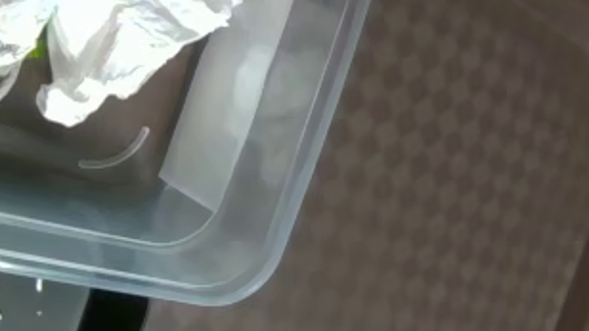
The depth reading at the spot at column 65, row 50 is 20 centimetres.
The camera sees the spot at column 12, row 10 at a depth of 17 centimetres.
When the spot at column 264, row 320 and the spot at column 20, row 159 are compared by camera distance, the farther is the spot at column 264, row 320.
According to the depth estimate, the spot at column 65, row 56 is 20 centimetres from the camera.
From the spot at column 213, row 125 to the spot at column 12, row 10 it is 8 centimetres.
